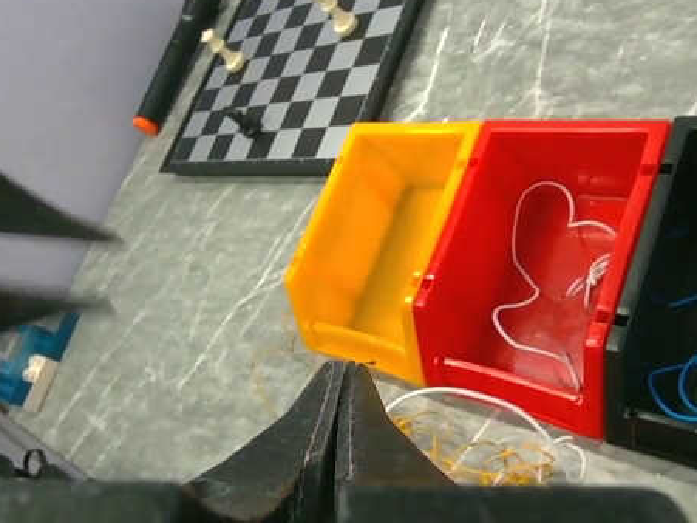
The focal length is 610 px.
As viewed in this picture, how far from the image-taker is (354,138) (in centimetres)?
48.7

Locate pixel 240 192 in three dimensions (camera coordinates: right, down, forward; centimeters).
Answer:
(-12.0, -7.6, 68.7)

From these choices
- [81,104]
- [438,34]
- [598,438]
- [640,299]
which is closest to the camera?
[640,299]

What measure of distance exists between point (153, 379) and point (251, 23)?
1.518 ft

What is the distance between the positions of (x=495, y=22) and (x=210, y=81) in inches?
15.11

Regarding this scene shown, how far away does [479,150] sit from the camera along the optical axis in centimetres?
40.7

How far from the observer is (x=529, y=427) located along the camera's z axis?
386 mm

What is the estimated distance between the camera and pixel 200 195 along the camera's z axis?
28.81 inches

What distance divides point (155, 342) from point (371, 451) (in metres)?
0.61

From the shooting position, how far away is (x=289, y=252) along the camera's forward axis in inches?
23.45

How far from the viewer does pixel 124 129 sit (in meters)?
0.90

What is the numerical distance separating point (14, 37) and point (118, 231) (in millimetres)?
269

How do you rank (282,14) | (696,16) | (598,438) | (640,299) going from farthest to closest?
(282,14)
(696,16)
(598,438)
(640,299)

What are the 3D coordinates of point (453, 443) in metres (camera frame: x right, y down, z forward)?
(0.073, 0.126, 0.412)

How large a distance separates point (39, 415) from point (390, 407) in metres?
0.50

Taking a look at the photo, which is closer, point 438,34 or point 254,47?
point 438,34

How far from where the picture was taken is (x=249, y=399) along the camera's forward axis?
542mm

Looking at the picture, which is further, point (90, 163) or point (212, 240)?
point (90, 163)

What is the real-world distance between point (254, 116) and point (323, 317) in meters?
0.30

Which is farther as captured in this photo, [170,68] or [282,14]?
[170,68]

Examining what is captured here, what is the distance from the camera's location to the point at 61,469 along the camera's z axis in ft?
2.17

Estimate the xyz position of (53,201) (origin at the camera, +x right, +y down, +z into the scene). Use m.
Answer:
(-0.401, -0.080, 0.839)

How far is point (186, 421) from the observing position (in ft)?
1.90
